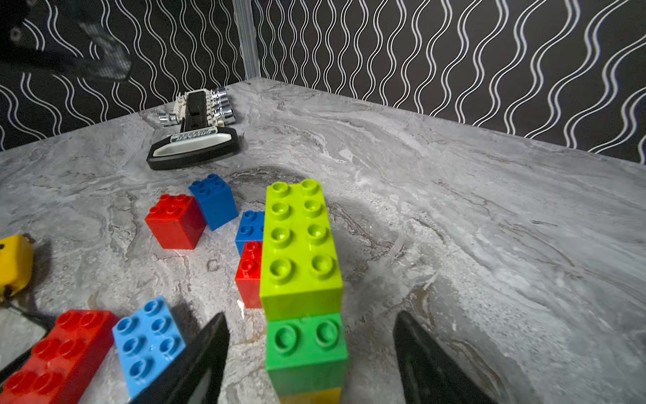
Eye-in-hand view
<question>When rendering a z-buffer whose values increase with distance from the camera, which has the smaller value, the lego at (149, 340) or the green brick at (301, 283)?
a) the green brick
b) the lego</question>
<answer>a</answer>
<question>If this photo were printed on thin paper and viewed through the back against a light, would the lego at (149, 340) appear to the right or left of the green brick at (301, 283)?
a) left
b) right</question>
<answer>b</answer>
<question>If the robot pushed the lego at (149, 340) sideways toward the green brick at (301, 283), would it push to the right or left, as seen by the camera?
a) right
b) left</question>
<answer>a</answer>
